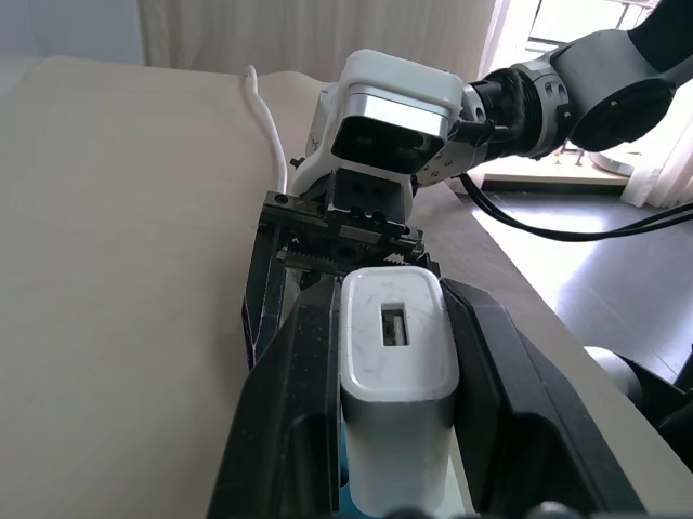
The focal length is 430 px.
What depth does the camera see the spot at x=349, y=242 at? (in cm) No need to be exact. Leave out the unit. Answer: 19
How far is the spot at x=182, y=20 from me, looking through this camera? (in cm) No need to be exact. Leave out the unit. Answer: 112
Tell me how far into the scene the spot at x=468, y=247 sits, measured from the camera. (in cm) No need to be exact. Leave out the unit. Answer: 30
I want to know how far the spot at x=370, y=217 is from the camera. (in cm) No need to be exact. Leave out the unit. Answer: 18
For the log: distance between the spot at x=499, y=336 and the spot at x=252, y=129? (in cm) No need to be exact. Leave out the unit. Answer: 40
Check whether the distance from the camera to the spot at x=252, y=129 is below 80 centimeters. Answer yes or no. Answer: yes
